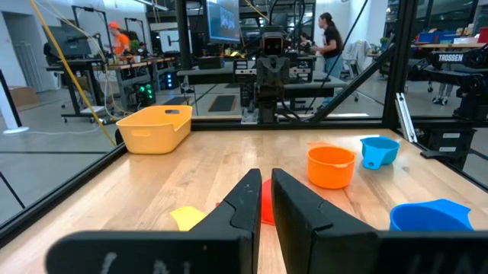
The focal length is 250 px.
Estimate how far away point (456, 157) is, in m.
0.740
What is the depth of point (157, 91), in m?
5.363
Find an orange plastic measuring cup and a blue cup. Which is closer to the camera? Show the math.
Orange plastic measuring cup: at (334, 174), depth ≈ 41.8 cm
Blue cup: at (439, 215), depth ≈ 29.5 cm
Depths: 29.5 < 41.8
Answer: blue cup
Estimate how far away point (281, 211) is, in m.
0.090
